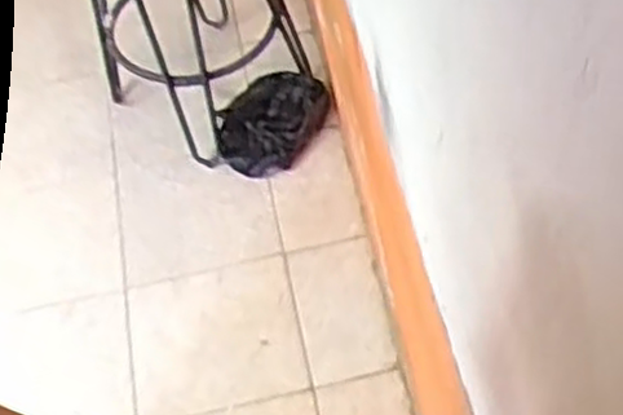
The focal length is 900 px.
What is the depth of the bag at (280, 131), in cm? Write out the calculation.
Opposite edges: (217, 113), (330, 112)
True size ≈ 24.0 cm
Size in the image = sqrt((330 - 217)^2 + (113 - 112)^2) = 113 px
Depth = focal length * true size / size in the image = 900 * 24.0 / 113 = 191.2 cm
